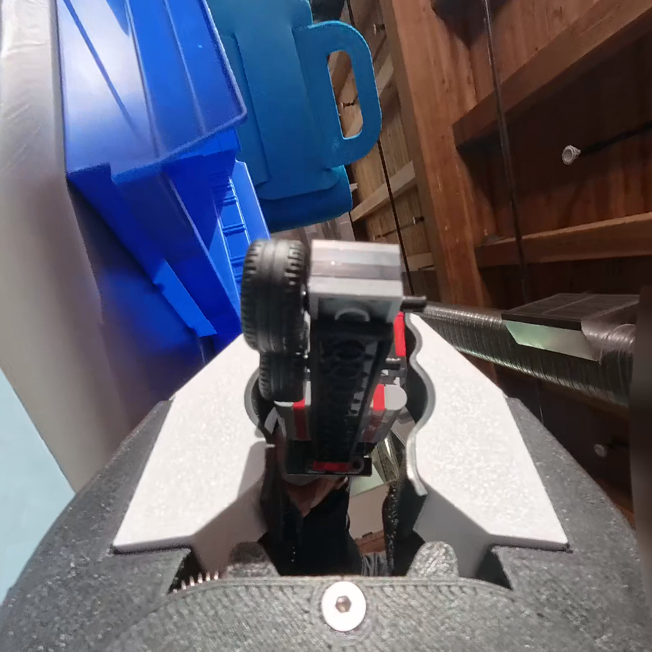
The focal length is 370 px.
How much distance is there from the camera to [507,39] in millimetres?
3328

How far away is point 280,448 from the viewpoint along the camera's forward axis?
0.428 feet

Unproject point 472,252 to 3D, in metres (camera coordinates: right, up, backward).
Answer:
(1.645, 0.787, -4.096)

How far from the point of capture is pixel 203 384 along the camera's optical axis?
9.8 centimetres

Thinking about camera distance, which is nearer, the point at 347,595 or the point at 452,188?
the point at 347,595

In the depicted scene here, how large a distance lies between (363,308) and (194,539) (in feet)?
0.175

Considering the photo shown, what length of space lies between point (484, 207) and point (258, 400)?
4527mm

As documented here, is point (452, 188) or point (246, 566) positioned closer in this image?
point (246, 566)

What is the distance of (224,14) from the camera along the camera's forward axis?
54.7 centimetres

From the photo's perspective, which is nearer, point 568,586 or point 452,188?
point 568,586

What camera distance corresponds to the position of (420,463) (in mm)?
72

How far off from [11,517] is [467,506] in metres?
0.118

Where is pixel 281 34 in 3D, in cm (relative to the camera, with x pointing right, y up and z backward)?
(-6.0, 40.6, -56.2)

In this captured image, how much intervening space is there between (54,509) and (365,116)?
61.3 cm

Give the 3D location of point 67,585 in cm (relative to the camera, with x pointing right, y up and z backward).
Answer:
(-4.0, -4.0, -5.5)

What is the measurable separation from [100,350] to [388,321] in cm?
15.7

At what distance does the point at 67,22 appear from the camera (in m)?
0.284

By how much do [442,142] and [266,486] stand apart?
4.467m

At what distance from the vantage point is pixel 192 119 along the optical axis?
8.43 inches

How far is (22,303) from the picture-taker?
0.138 metres

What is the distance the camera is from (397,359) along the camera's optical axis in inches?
4.81
